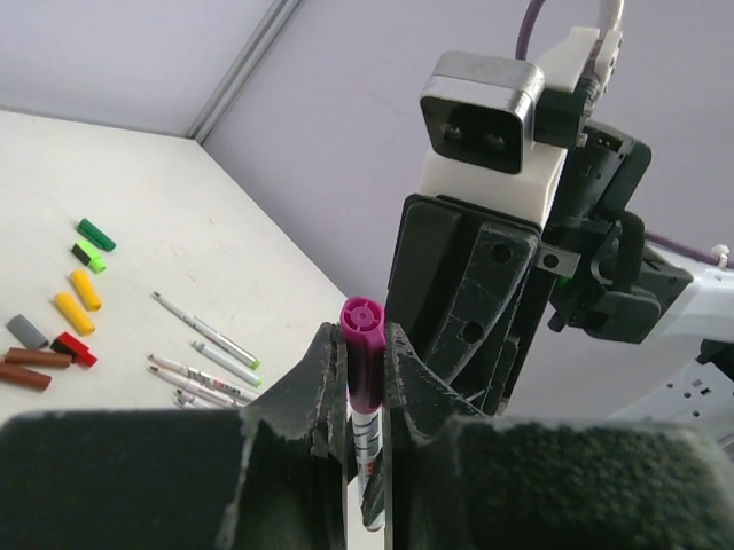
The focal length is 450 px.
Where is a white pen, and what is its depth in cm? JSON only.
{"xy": [233, 366], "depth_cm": 46.9}
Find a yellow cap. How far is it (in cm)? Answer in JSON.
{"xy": [80, 281], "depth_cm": 40.7}
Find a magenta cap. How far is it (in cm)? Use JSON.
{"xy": [362, 315], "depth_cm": 12.2}
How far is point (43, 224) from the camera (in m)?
0.440
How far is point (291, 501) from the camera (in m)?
0.056
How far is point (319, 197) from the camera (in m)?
0.826
